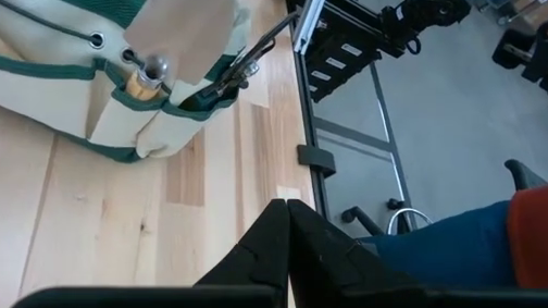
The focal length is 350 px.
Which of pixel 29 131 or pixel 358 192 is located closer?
pixel 29 131

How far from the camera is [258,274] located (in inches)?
2.45

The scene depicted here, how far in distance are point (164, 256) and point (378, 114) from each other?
214.7 cm

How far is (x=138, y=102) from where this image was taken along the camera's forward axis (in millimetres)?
221

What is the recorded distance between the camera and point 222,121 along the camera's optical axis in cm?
40.9

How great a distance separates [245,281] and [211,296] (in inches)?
1.03

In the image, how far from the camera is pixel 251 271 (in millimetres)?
63

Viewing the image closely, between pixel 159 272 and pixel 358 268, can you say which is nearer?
pixel 358 268

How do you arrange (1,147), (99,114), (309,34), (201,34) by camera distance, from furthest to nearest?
(309,34) > (1,147) > (99,114) > (201,34)

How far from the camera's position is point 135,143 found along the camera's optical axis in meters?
0.276

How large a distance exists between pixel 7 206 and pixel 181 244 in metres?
0.138

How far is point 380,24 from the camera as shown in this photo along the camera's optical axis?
28.84 inches

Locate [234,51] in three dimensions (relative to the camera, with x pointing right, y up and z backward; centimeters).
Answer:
(-2.6, 6.6, -22.8)

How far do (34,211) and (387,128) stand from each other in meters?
2.203

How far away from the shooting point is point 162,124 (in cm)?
25.0

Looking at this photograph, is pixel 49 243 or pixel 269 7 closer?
pixel 49 243

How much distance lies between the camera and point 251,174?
398 mm

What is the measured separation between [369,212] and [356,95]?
2.646 ft

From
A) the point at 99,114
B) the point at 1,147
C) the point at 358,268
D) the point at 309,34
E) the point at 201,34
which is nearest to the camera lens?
the point at 358,268

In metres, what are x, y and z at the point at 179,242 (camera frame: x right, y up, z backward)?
(-0.085, -0.079, -0.313)

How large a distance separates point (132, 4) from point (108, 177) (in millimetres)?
163

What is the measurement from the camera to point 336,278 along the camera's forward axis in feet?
0.202

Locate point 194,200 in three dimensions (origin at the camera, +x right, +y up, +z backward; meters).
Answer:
(-0.078, -0.046, -0.341)
